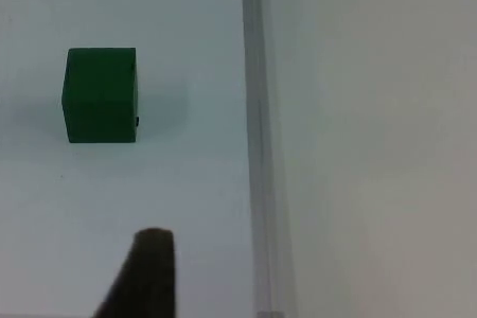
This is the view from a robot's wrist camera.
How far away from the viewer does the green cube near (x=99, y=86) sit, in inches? 17.4 in
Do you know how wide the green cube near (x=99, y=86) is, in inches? 2.0 in
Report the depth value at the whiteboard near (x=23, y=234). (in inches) 16.8 in
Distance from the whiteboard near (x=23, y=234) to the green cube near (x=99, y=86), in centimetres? 11.0 cm
